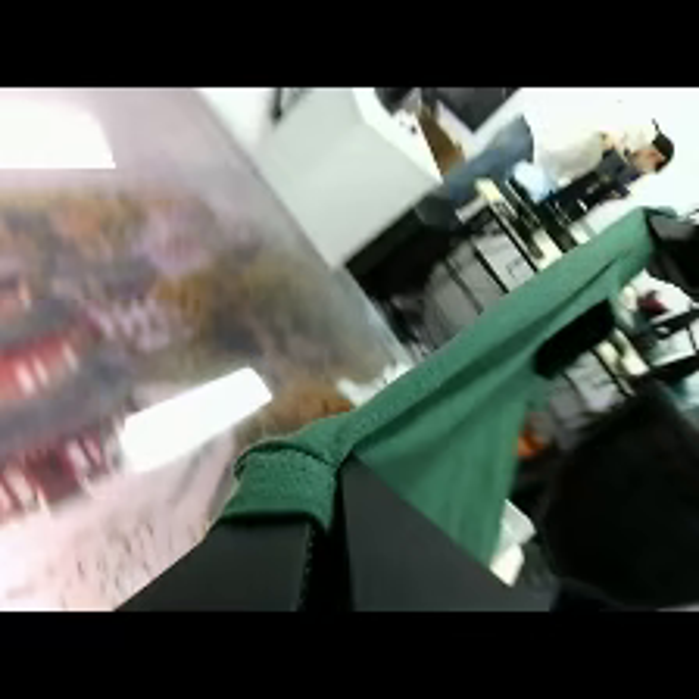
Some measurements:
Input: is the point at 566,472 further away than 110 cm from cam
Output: Yes.
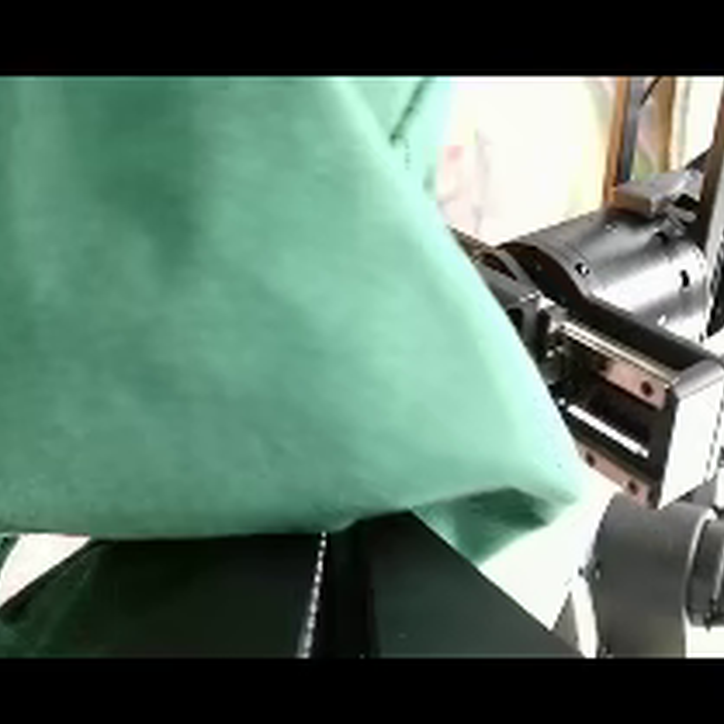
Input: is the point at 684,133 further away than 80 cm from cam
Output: No.
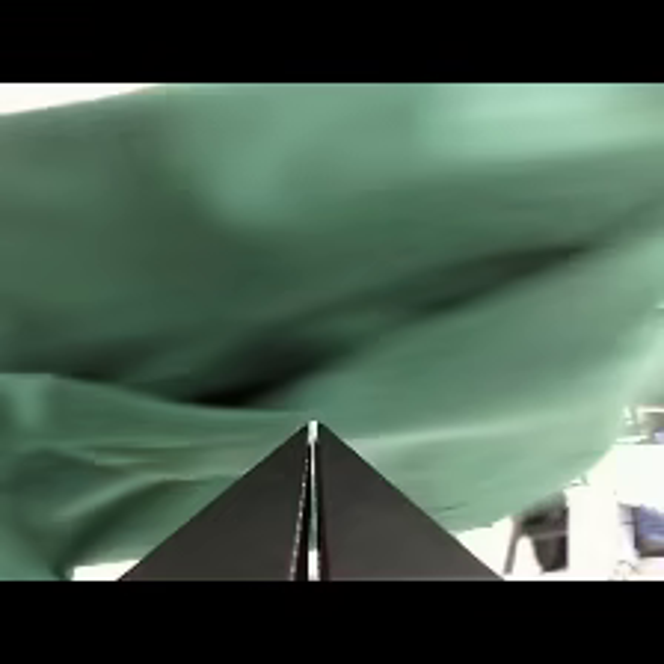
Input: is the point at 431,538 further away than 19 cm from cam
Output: No.
